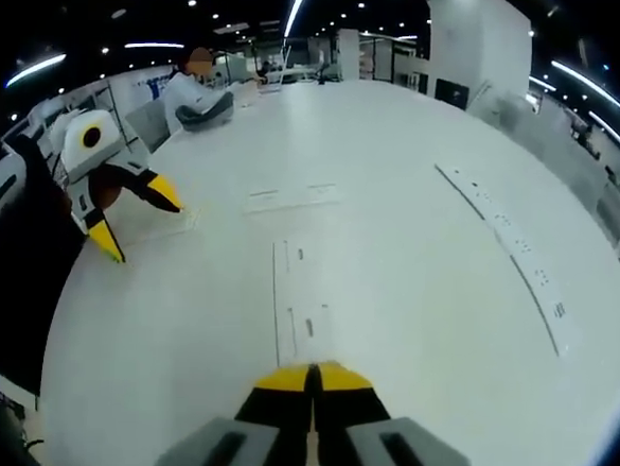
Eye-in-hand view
Is the spot at x=272, y=119 less than 700 mm away from where the picture was taken? Format: JSON -> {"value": true}
Which sits in front relative to the camera, the spot at x=170, y=220 or the person at x=197, y=92? Format: JSON -> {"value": "spot at x=170, y=220"}
Depth estimate for the spot at x=456, y=142, please. (Unit: millimeters) Format: JSON -> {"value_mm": 369}
